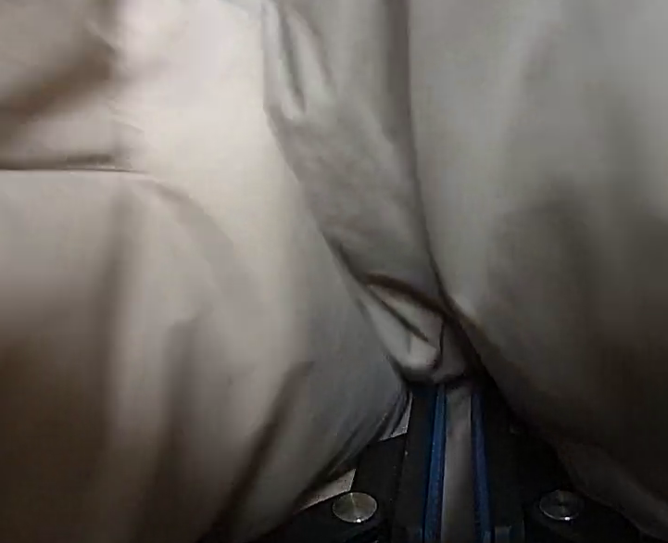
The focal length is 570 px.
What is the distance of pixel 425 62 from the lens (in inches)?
3.33

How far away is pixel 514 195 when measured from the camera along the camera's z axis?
7.7 cm

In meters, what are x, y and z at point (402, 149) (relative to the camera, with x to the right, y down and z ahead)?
(0.011, -0.019, 0.089)

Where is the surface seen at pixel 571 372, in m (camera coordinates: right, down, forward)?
(0.034, 0.015, 0.077)

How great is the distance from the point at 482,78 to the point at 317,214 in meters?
0.037

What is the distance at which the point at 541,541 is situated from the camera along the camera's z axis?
2.70 inches

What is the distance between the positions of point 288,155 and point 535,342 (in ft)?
0.174

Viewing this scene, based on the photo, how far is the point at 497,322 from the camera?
8.3cm

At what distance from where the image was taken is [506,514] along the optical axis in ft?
0.243

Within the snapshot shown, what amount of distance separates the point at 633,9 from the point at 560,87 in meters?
0.015

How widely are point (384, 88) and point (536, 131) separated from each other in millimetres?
27

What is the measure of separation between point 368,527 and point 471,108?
0.204ft

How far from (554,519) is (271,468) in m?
0.041

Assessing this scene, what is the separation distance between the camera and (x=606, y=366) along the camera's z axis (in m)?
0.072

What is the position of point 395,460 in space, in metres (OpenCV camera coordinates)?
(0.009, 0.031, 0.088)

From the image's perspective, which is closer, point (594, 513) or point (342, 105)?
point (594, 513)

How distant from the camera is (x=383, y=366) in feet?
0.326

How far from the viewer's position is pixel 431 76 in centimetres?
8.4

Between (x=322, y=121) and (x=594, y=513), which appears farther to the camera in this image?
(x=322, y=121)

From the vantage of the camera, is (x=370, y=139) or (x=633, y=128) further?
(x=370, y=139)

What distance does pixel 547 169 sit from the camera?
0.073 m
